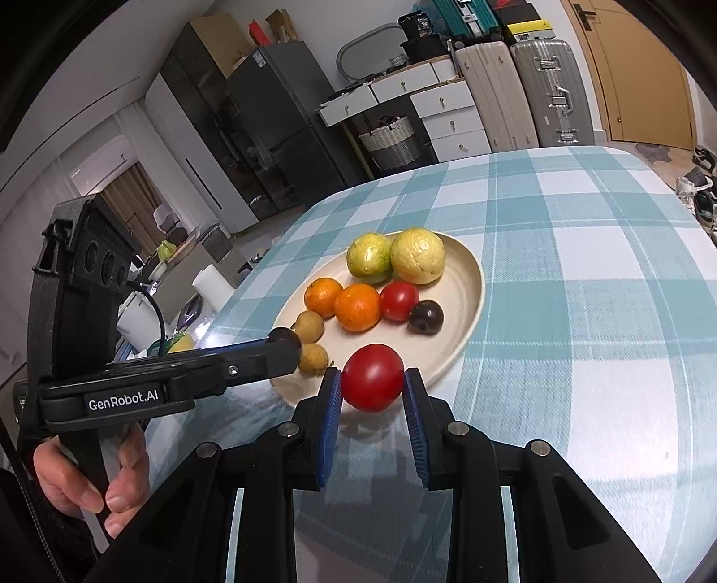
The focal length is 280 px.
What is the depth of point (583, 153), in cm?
28.9
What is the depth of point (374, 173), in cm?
190.5
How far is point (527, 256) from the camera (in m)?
0.212
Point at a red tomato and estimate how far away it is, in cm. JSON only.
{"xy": [373, 376], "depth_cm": 11.4}
